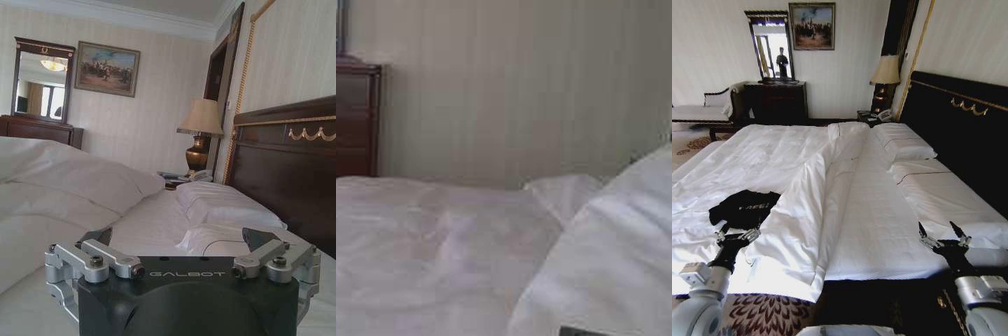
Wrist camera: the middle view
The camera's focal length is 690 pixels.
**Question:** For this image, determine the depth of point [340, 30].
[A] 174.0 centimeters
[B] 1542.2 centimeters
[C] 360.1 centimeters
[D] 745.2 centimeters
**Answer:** C

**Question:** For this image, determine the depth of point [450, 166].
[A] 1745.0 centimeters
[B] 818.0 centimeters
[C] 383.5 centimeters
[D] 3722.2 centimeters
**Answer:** C

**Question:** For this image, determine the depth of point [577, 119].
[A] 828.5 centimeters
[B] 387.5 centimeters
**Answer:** B

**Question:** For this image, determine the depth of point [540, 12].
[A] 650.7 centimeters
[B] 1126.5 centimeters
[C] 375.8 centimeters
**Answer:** C

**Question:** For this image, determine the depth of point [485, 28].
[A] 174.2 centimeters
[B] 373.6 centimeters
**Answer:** B

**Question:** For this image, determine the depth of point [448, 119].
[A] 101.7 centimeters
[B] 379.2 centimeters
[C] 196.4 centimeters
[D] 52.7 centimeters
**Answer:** B

